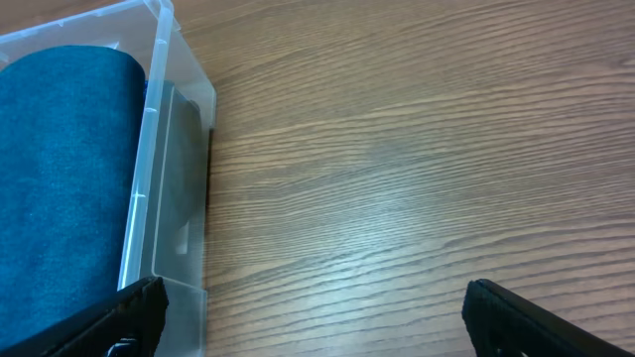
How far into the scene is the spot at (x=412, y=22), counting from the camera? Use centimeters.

42.4

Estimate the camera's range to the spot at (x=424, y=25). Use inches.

16.4

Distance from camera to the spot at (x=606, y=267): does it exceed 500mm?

no

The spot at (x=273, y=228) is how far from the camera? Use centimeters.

35.8

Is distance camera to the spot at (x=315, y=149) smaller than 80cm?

yes

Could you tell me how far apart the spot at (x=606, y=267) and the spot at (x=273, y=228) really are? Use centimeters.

31.1

